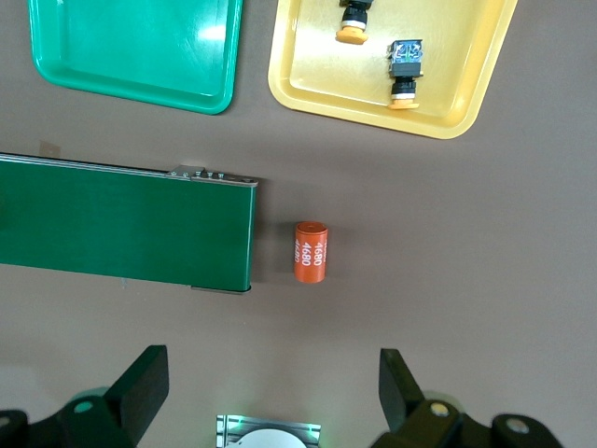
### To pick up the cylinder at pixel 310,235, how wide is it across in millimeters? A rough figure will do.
45

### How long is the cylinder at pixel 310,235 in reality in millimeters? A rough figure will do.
89

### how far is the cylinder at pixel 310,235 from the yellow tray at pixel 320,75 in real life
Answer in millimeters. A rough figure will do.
211

